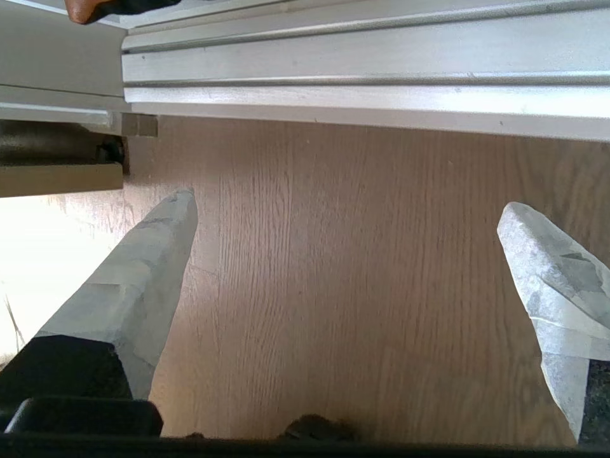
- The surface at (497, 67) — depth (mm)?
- 268 millimetres
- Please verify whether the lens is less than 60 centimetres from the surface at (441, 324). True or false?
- True
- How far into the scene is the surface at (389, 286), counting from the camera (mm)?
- 426 millimetres
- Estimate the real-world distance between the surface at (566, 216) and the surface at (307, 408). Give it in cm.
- 37.4 centimetres
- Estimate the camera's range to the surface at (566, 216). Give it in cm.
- 32.0 centimetres
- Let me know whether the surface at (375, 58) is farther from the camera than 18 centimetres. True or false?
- True
